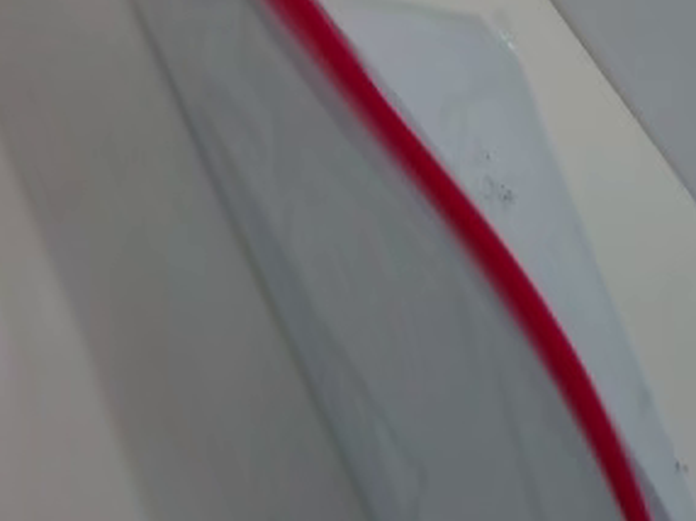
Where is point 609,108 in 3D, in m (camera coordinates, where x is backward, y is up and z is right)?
(-0.434, 0.045, 0.078)

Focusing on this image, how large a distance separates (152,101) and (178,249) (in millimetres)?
43

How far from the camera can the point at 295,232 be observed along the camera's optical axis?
35.1 cm

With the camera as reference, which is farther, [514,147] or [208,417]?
[514,147]

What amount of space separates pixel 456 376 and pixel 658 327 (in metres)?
0.08

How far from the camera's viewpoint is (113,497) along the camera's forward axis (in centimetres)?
29.4

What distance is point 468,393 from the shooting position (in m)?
0.33

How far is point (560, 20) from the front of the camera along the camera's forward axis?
1.474 ft

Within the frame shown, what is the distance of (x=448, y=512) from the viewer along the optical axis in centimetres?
32.1

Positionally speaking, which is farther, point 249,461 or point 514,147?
point 514,147

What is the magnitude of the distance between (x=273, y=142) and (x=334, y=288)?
4.2 centimetres

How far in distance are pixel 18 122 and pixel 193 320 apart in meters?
0.06

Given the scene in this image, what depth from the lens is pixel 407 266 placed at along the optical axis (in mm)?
345

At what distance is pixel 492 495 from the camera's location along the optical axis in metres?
0.32

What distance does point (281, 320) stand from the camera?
1.103 ft

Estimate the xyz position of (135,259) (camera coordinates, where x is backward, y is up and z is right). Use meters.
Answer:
(-0.329, 0.000, -0.047)

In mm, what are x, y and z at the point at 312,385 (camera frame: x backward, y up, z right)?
(-330, -28, -8)

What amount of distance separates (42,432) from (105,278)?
41 millimetres

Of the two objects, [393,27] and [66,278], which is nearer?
[66,278]

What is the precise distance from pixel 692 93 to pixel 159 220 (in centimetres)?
17.1

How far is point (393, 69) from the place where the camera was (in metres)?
0.40
